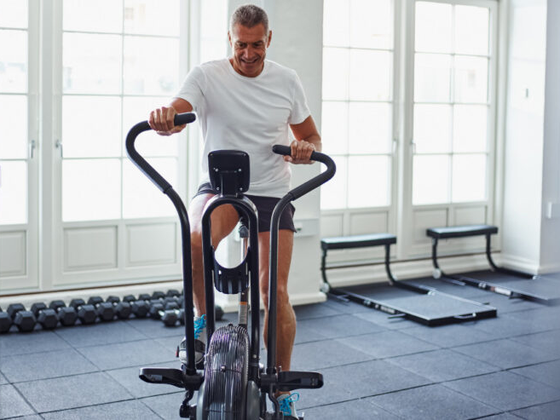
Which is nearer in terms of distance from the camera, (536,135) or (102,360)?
(102,360)

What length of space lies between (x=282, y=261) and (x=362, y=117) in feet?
10.6

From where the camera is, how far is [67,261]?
4975 millimetres

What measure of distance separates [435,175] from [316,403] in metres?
3.48

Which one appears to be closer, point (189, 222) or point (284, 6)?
point (189, 222)

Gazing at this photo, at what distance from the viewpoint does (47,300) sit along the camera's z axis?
4.82 meters

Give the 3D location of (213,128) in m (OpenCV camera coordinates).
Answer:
(-0.25, -0.31, 2.96)

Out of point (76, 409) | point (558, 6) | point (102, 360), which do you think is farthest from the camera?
point (102, 360)

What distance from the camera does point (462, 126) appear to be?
21.5 ft

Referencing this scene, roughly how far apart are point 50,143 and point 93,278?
925mm

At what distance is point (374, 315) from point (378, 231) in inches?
50.9

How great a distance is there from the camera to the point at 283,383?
103 inches

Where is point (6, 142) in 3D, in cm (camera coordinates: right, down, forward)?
(-167, -41, 469)

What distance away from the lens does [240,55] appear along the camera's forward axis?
115 inches

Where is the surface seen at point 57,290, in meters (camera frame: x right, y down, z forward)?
(-1.43, 0.52, 4.94)

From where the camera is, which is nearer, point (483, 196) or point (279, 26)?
point (279, 26)

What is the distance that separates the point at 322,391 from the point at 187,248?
1297 millimetres

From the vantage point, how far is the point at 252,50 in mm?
2895

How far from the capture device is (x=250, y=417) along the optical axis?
2.33 m

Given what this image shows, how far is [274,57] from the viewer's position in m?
4.95

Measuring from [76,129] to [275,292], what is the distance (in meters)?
2.74

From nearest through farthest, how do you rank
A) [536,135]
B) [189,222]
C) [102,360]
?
[189,222] → [102,360] → [536,135]

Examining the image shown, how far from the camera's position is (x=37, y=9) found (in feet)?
15.5
